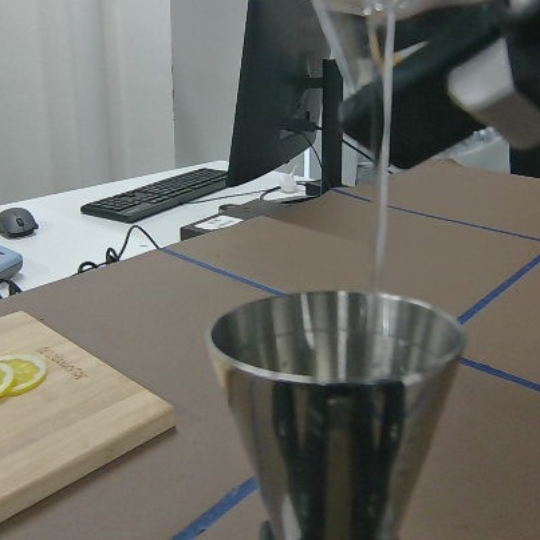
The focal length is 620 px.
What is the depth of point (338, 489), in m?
0.199
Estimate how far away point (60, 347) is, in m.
0.550
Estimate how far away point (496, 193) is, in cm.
117.1
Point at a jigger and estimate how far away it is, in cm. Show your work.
Pixel: (336, 394)
Opposite edges: (232, 415), (440, 415)
Apparent size = 440 − 232 = 208 px
True size ≈ 6.8 cm
Distance from the camera = focal length × true size ÷ apparent size = 620 × 6.8 ÷ 208 = 20.3 cm
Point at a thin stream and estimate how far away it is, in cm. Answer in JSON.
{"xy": [381, 165], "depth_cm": 18.4}
